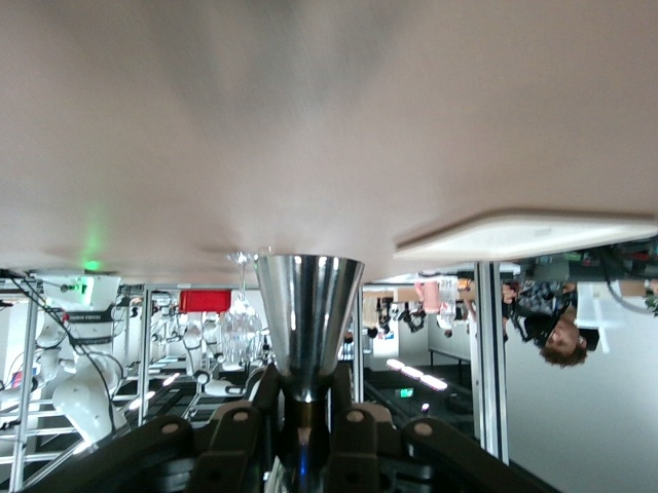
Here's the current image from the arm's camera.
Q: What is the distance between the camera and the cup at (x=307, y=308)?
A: 0.127 m
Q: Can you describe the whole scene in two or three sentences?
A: The view is upside down, with a plain beige surface filling the top of the photo and a black gripper at the bottom holding a shiny metal cup. Behind it are clear stemmed glassware, a flat white item on the right and a red object. In the background are white robot arms, metal frames and a person with reddish hair.
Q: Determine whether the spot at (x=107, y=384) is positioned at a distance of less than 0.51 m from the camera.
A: no
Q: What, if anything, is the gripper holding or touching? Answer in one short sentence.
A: It is holding a shiny, cone-shaped metal cup.
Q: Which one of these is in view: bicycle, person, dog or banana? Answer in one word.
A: Person
